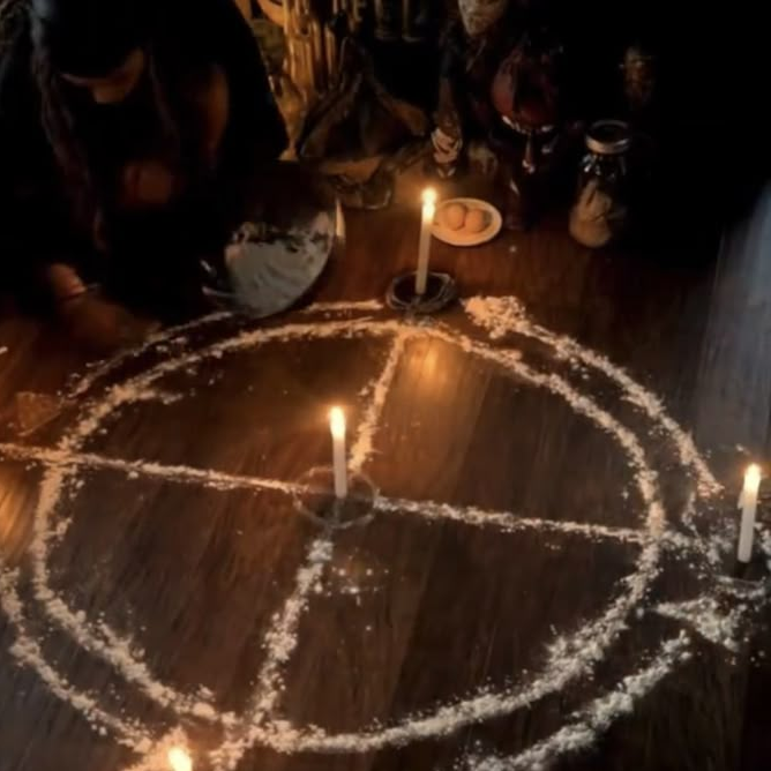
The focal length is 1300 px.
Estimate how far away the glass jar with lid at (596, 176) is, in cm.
262.5
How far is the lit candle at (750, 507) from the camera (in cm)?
201.4
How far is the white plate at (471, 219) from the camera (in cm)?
272.7
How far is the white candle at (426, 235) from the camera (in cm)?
250.3
